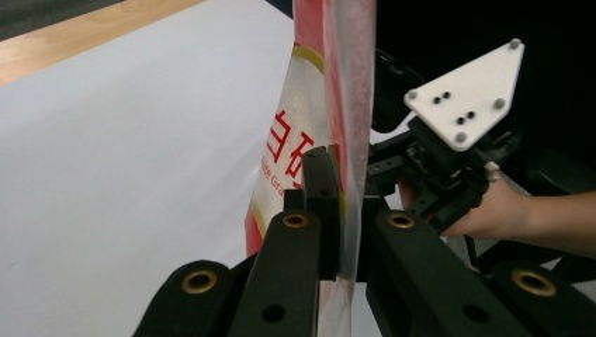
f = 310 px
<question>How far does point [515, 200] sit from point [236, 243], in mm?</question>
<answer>257 millimeters</answer>
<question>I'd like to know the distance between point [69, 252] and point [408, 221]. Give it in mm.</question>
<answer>288 millimeters</answer>
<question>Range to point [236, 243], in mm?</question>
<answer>306 millimeters</answer>
